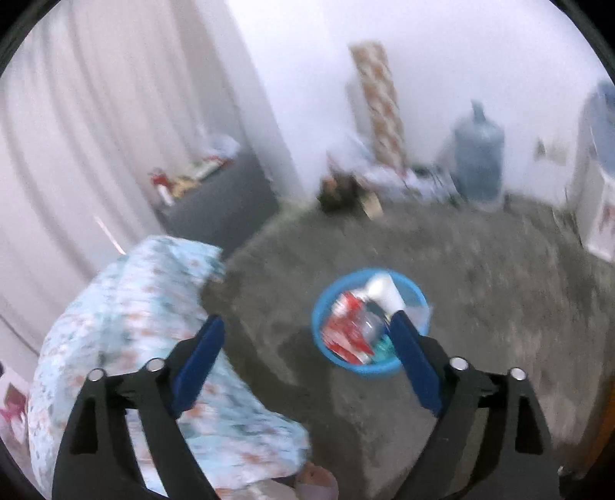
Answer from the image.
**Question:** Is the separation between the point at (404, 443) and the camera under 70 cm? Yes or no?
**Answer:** Yes

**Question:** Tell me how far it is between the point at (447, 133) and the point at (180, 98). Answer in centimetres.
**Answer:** ~146 cm

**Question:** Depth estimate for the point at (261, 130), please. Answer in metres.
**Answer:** It's 1.17 m away.

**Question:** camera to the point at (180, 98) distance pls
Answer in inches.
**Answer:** 39 in from the camera.

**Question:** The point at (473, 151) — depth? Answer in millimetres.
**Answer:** 753 mm, roughly.

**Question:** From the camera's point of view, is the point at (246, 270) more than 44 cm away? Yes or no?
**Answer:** Yes

